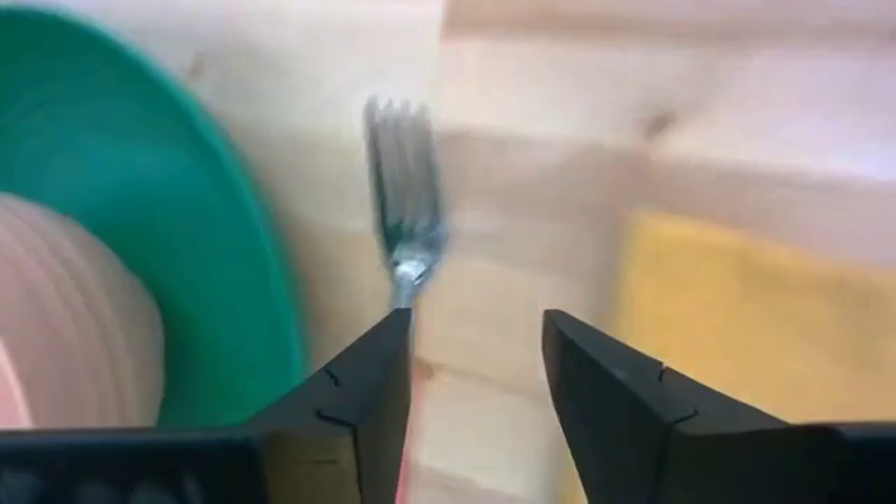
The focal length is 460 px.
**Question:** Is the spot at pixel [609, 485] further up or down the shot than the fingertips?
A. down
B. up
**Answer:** A

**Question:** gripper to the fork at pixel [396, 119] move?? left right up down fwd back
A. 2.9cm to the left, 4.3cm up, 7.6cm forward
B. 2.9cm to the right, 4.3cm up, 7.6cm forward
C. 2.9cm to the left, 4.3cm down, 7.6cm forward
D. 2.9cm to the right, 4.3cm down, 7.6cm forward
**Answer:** A

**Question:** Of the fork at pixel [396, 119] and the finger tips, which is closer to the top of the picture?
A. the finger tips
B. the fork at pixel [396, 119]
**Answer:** B

